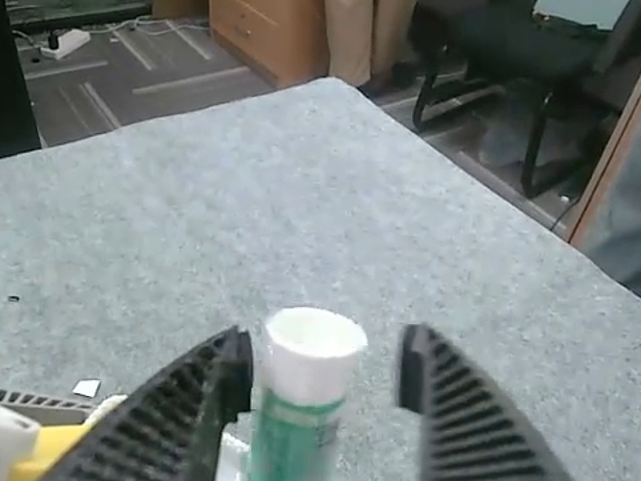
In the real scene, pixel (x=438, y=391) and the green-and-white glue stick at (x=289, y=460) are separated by four centimetres, point to point.
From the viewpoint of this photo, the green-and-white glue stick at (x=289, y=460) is thirteen centimetres away.
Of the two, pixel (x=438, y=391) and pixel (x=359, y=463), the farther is pixel (x=359, y=463).
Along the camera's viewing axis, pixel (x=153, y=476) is nine centimetres out.
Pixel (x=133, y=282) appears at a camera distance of forty-six centimetres.
